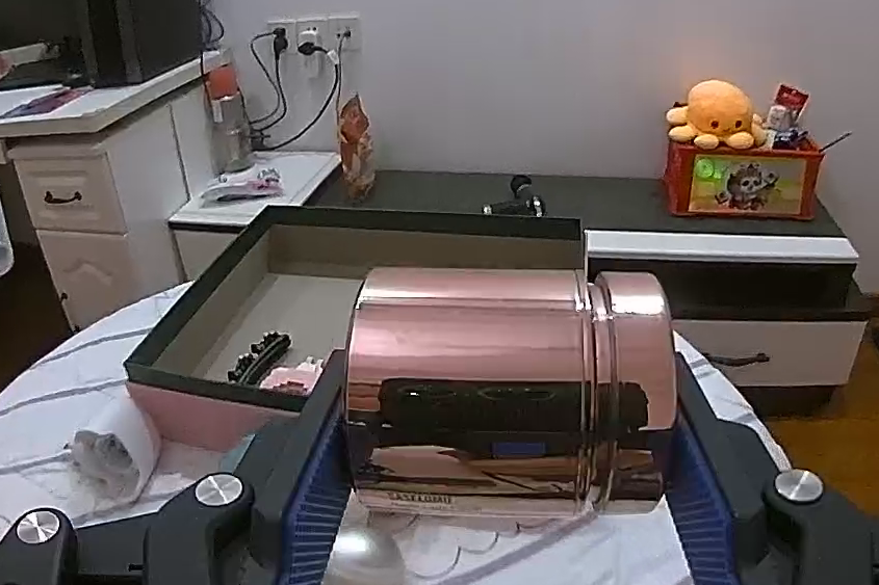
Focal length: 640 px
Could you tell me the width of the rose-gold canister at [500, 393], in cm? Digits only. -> 5.0
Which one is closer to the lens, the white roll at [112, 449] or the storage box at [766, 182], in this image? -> white roll
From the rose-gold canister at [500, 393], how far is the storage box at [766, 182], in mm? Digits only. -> 1314
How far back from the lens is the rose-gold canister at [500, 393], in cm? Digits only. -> 9.2
